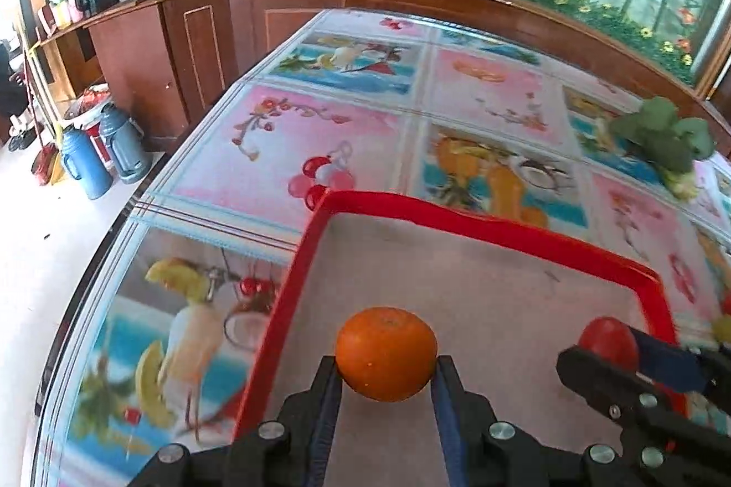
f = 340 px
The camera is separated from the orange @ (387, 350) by 10.5 cm.
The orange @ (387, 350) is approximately 3.3 cm in width.
